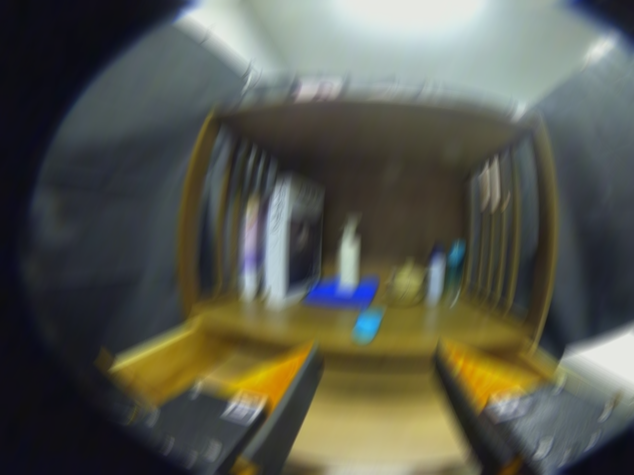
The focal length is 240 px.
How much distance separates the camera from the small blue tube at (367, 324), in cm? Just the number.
28.0
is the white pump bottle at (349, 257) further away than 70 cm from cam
nope
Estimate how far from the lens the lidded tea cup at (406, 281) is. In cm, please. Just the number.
46.5
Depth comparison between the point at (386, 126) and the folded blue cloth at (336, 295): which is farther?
folded blue cloth at (336, 295)
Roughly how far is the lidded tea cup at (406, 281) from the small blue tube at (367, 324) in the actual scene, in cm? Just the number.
22.3
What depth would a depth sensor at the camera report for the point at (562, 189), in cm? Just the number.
67.4
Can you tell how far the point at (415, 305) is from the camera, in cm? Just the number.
43.5
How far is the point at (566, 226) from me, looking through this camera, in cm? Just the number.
64.0
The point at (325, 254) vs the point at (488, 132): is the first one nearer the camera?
nope
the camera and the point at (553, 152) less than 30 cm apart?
nope
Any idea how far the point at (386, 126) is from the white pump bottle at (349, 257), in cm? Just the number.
32.4
